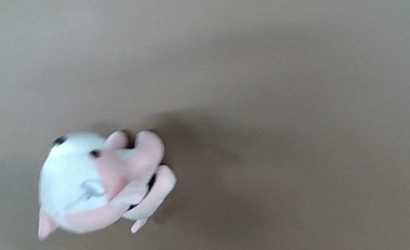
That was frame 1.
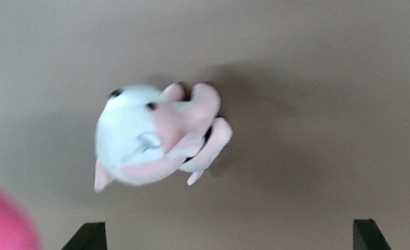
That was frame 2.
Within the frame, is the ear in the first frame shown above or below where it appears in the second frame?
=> Below
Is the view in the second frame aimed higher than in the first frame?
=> No
